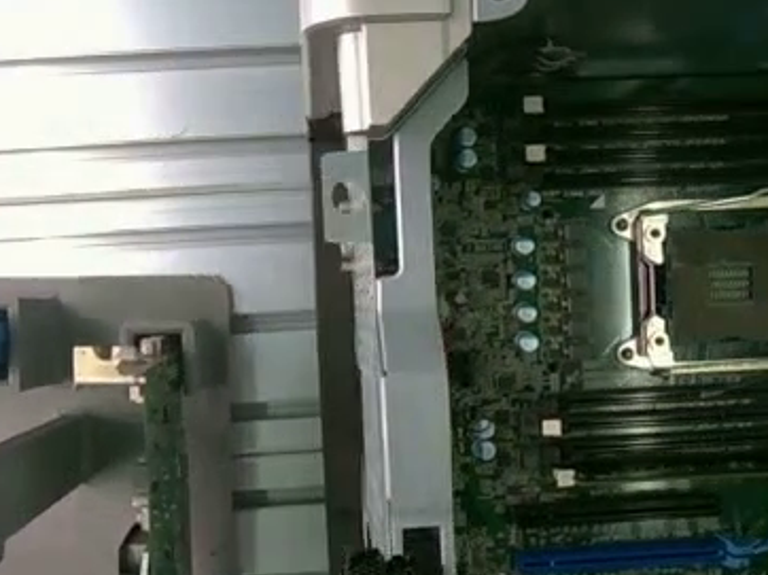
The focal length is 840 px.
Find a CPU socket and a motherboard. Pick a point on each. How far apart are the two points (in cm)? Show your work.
CPU socket: pixel (728, 266), depth ≈ 36.3 cm
Motherboard: pixel (735, 312), depth ≈ 36.3 cm
Offset in the image plane ≈ 2.1 cm
Depth offset = 36.3 − 36.3 = 0.0 cm
Straight-line distance = √(offset in the image plane² + depth offset²) = √(2.1² + 0.0²) = 2.1 cm
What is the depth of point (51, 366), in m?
0.366
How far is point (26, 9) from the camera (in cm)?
37.2
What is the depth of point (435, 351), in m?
0.215
